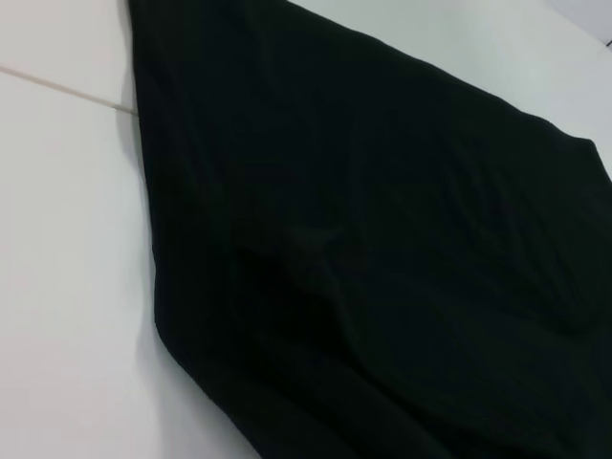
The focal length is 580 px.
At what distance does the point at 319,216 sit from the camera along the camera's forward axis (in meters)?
0.321

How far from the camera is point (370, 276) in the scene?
31.0cm

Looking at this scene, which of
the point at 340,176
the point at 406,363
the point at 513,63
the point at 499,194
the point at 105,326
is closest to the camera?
the point at 105,326

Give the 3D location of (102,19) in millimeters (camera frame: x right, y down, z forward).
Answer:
(-106, -116, 319)

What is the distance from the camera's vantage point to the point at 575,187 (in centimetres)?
54.3

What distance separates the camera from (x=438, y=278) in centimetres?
34.8

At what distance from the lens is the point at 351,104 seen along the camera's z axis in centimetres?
41.0

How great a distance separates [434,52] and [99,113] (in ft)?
1.231

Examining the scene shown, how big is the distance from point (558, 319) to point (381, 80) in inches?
8.55

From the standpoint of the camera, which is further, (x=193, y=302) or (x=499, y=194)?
(x=499, y=194)

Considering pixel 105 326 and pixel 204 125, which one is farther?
pixel 204 125

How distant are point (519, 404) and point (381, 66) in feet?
0.914

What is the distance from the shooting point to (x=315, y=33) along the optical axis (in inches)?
17.35

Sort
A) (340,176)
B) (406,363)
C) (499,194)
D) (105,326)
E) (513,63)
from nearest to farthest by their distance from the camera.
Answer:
(105,326)
(406,363)
(340,176)
(499,194)
(513,63)

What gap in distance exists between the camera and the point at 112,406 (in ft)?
0.669

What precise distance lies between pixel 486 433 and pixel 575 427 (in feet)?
0.255

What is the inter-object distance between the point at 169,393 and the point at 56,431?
0.041 metres

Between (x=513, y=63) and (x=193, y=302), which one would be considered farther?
(x=513, y=63)

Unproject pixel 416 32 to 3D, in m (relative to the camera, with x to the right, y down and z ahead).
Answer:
(0.112, -0.192, 0.560)

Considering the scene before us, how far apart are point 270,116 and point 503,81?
0.366 m

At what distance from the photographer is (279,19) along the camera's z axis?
42.2 cm

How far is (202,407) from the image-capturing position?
0.222 meters

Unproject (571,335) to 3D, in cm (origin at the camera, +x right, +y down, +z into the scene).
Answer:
(18.2, 6.8, 39.4)
